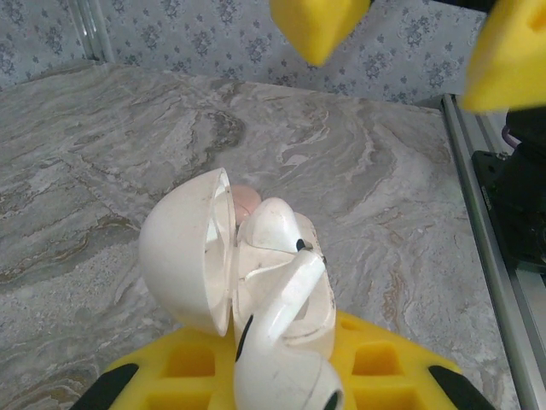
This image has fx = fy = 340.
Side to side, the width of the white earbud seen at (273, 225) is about 0.5 inches.
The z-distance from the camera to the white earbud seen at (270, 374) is 1.9 inches.
